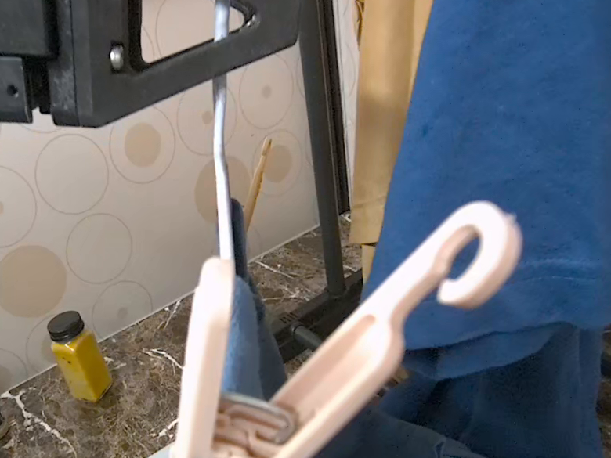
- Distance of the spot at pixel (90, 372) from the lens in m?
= 0.591
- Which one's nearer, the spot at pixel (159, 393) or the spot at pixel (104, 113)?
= spot at pixel (104, 113)
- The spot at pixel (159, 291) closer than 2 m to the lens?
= Yes.
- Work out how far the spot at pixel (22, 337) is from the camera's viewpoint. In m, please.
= 0.708
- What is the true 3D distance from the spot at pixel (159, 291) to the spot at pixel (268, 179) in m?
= 0.257
